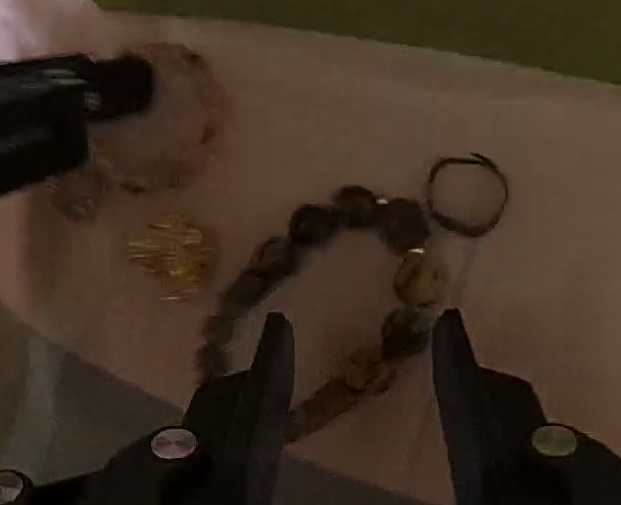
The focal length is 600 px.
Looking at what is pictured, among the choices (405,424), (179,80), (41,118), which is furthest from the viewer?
(179,80)

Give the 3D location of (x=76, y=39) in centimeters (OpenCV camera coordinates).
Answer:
(-9.1, -7.8, 20.5)

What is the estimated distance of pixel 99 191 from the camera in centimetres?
18.3

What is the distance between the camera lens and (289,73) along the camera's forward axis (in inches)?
6.55

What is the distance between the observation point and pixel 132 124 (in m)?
0.184

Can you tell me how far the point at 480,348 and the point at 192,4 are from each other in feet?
0.438

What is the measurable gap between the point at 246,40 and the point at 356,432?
0.118 m

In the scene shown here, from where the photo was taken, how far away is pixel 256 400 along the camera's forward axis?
0.304ft

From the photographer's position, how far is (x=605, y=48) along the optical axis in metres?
0.119

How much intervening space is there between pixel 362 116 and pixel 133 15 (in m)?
0.101

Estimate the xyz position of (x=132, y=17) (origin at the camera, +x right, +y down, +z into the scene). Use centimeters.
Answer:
(-6.6, -8.2, 19.6)

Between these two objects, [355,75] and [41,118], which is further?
[355,75]

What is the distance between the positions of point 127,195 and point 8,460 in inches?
3.92

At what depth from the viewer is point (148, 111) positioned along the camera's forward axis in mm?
182

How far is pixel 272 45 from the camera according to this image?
17.1 centimetres

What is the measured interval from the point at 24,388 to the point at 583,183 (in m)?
0.177

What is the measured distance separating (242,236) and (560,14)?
0.098 m

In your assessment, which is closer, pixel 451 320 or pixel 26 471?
pixel 451 320

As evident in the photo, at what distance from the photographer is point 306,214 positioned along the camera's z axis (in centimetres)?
15.3

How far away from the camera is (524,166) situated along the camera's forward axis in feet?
0.450

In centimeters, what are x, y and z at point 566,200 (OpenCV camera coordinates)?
(6.0, -1.2, 13.2)

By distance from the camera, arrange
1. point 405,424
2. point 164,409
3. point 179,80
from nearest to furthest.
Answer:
point 405,424 < point 164,409 < point 179,80

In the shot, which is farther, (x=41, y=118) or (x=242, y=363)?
(x=242, y=363)
